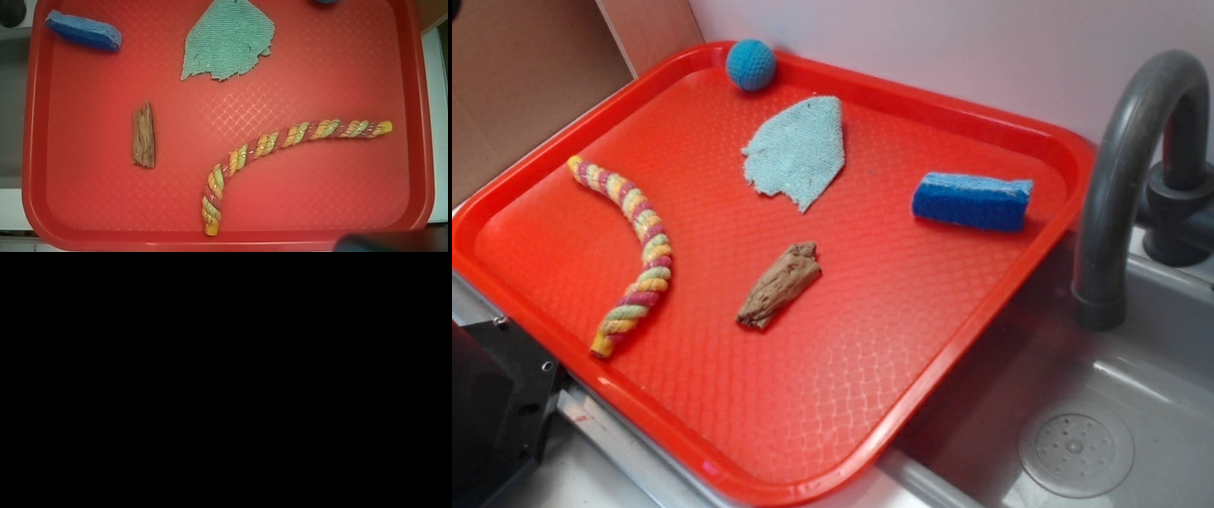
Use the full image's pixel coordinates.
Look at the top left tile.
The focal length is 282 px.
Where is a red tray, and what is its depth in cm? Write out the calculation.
Location: (222, 237)
Edges: (26, 106), (427, 106)
Apparent size = 427 − 26 = 401 px
Actual size ≈ 41.5 cm
Depth = focal length × actual size ÷ apparent size = 282 × 41.5 ÷ 401 = 29.2 cm
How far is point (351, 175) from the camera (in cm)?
28.4
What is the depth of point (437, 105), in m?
0.313
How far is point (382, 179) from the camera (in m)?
0.284
